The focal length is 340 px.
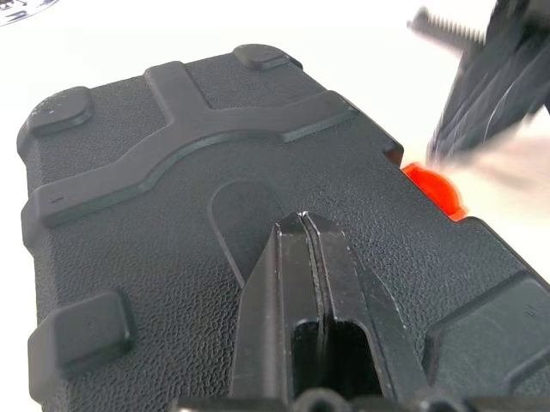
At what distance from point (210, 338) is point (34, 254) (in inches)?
2.80

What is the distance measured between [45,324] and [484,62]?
0.521 feet

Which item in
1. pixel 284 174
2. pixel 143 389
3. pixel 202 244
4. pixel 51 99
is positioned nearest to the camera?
pixel 143 389

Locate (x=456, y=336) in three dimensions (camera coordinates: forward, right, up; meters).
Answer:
(0.091, 0.050, -0.035)

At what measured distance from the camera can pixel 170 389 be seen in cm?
8.4

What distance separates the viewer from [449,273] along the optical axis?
105 millimetres

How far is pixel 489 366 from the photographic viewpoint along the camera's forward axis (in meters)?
0.09

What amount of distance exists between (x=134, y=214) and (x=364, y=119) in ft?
0.35

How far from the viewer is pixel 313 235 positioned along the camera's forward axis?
0.263ft

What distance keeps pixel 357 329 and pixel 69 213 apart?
10.4 cm

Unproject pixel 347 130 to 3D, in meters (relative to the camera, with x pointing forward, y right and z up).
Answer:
(0.151, 0.033, 0.035)

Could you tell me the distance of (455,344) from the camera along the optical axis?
0.09 m

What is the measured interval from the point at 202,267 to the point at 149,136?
0.07 meters

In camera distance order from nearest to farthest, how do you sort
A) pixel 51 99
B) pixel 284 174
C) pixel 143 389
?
pixel 143 389
pixel 284 174
pixel 51 99

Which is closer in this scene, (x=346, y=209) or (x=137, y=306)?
(x=137, y=306)

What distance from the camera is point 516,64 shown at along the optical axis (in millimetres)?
112

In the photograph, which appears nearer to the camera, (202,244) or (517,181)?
(202,244)

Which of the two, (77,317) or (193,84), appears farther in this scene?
(193,84)

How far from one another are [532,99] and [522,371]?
0.09 metres

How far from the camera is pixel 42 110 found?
0.16 meters

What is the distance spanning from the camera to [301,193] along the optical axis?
0.13m

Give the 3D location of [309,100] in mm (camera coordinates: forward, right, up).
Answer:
(163, 18, 51)

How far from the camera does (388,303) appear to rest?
2.61 inches
